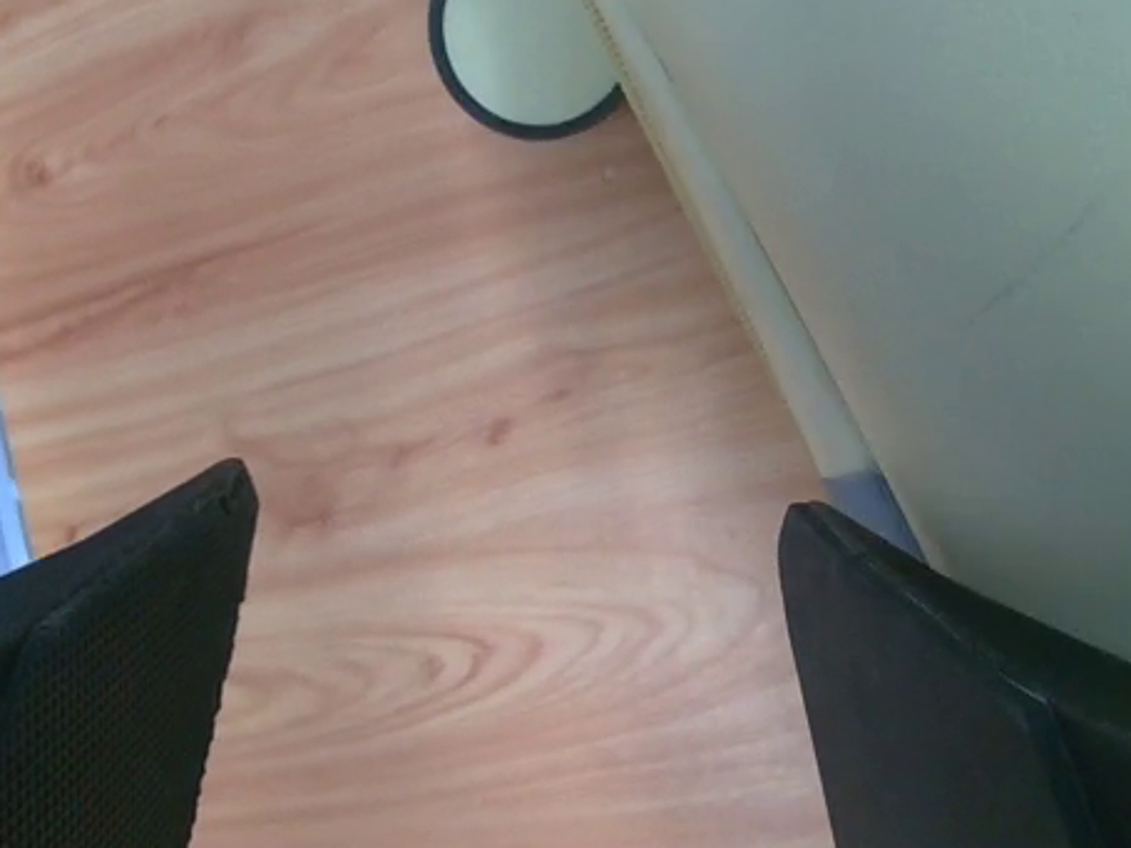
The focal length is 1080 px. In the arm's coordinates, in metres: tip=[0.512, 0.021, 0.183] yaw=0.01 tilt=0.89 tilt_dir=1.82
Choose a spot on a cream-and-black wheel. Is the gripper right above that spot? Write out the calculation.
Cream-and-black wheel: pixel (520, 48)
Where the gripper would land: (686, 427)
Gap right in the image ≈ -0.048 m
Gap up in the image ≈ 0.107 m
Image right, in the arm's axes = (cos(yaw), sin(yaw)) = (cos(0.01), sin(0.01)) = (1.000, 0.010)
Image up, in the arm's axes = (-sin(yaw), cos(yaw)) = (-0.010, 1.000)
Move = gap right · image right + gap up · image up = -0.048 · (1.000, 0.010) + 0.107 · (-0.010, 1.000) = (-0.049, 0.107) m
Target = tip + move = (0.512, 0.021) + (-0.049, 0.107) = (0.463, 0.128) m
Distance to move = √((-0.049)² + 0.107²) = 0.118 m
Lined up (within 0.02 m)? 0.118 ≥ 0.02, so no
